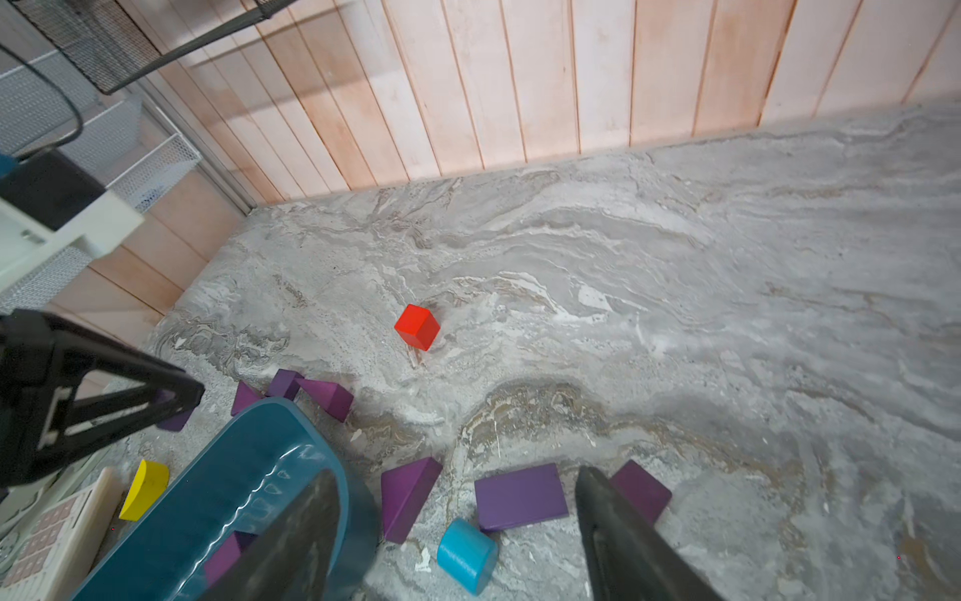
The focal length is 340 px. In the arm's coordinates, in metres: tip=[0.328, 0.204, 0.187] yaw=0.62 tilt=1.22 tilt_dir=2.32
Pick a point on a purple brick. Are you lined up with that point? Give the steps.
Purple brick: pixel (518, 497)
Where the gripper would land if it went straight down: (555, 562)
Gap right in the image ≈ -0.017 m
Gap up in the image ≈ 0.033 m
Image right, in the arm's axes = (cos(yaw), sin(yaw)) = (cos(0.62), sin(0.62)) = (0.814, 0.581)
Image up, in the arm's axes = (-sin(yaw), cos(yaw)) = (-0.581, 0.814)
Move = gap right × image right + gap up × image up = -0.017 × (0.814, 0.581) + 0.033 × (-0.581, 0.814) = (-0.033, 0.017) m
Target = tip + move = (0.328, 0.204) + (-0.033, 0.017) = (0.295, 0.221) m
Distance to move = √((-0.033)² + 0.017²) = 0.037 m
Lined up (within 0.02 m)? 0.037 ≥ 0.02, so no
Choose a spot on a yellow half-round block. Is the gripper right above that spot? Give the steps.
Yellow half-round block: pixel (151, 479)
Where the gripper would land if it went straight down: (555, 562)
Gap right in the image ≈ -0.402 m
Gap up in the image ≈ 0.073 m
Image right, in the arm's axes = (cos(yaw), sin(yaw)) = (cos(0.62), sin(0.62)) = (0.814, 0.581)
Image up, in the arm's axes = (-sin(yaw), cos(yaw)) = (-0.581, 0.814)
Move = gap right × image right + gap up × image up = -0.402 × (0.814, 0.581) + 0.073 × (-0.581, 0.814) = (-0.370, -0.174) m
Target = tip + move = (0.328, 0.204) + (-0.370, -0.174) = (-0.042, 0.030) m
Distance to move = √((-0.370)² + (-0.174)²) = 0.409 m
Lined up (within 0.02 m)? 0.409 ≥ 0.02, so no
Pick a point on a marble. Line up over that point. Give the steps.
Marble: pixel (695, 307)
Where the gripper would land if it went straight down: (555, 562)
Gap right in the image ≈ 0.145 m
Gap up in the image ≈ 0.157 m
Image right, in the arm's axes = (cos(yaw), sin(yaw)) = (cos(0.62), sin(0.62)) = (0.814, 0.581)
Image up, in the arm's axes = (-sin(yaw), cos(yaw)) = (-0.581, 0.814)
Move = gap right × image right + gap up × image up = 0.145 × (0.814, 0.581) + 0.157 × (-0.581, 0.814) = (0.027, 0.212) m
Target = tip + move = (0.328, 0.204) + (0.027, 0.212) = (0.355, 0.416) m
Distance to move = √(0.027² + 0.212²) = 0.214 m
Lined up already (within 0.02 m)? 0.214 ≥ 0.02, so no
